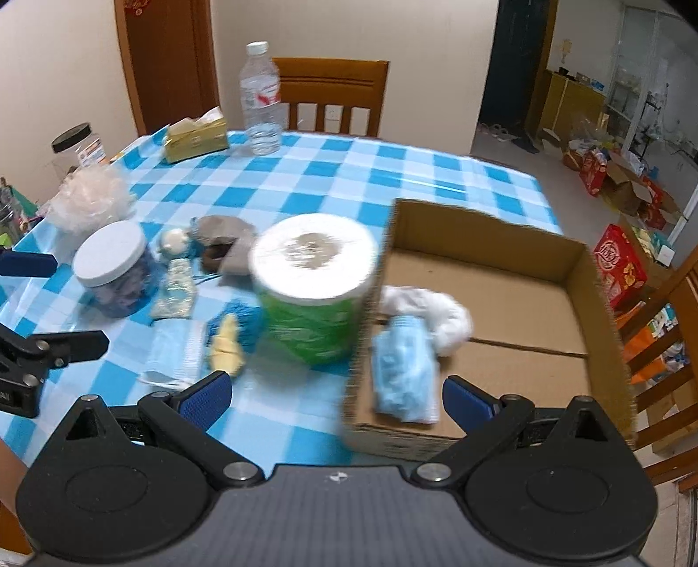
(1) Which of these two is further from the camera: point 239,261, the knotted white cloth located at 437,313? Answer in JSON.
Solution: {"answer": "point 239,261"}
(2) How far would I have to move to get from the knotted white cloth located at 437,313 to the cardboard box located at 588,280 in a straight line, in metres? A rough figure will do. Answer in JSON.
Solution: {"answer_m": 0.21}
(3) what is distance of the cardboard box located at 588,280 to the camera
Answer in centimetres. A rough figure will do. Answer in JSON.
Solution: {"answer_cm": 31}
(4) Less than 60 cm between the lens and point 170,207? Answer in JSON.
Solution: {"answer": true}
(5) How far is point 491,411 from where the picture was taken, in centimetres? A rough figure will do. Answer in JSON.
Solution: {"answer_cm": 10}
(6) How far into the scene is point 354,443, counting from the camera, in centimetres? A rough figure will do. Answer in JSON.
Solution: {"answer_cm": 22}
